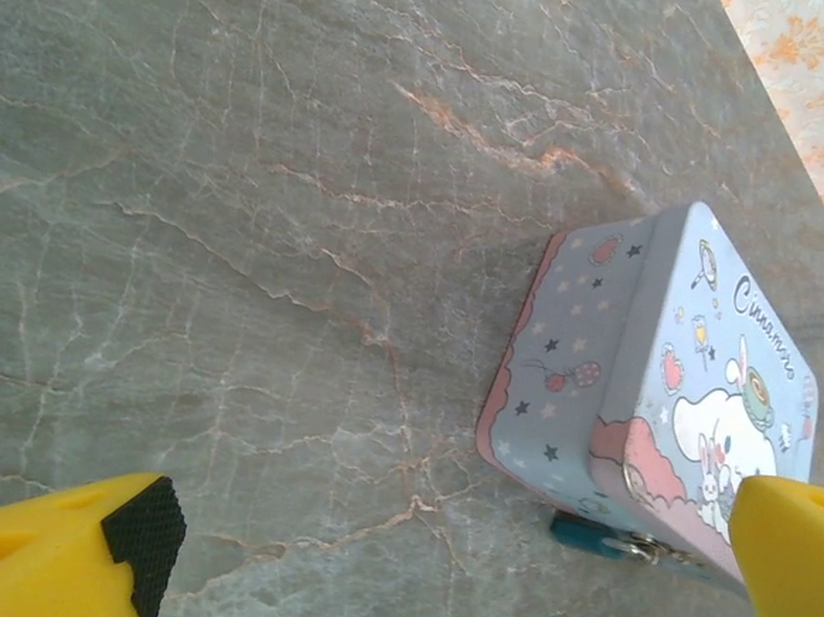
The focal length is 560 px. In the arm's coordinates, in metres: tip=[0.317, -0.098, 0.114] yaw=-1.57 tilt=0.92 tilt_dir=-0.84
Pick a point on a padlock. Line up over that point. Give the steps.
Padlock: pixel (598, 535)
Where the gripper would land: (219, 439)
Gap right in the picture ≈ 0.163 m
Gap up in the picture ≈ -0.058 m
Picture right, in the arm's axes = (cos(yaw), sin(yaw)) = (cos(-1.57), sin(-1.57)) = (0.001, -1.000)
Picture up, in the arm's axes = (-sin(yaw), cos(yaw)) = (1.000, 0.001)
Move = gap right · picture right + gap up · picture up = 0.163 · (0.001, -1.000) + (-0.058) · (1.000, 0.001) = (-0.058, -0.163) m
Target = tip + move = (0.317, -0.098) + (-0.058, -0.163) = (0.259, -0.261) m
Distance to move = √((-0.058)² + (-0.163)²) = 0.173 m
Lined up already (within 0.02 m)? 0.173 ≥ 0.02, so no
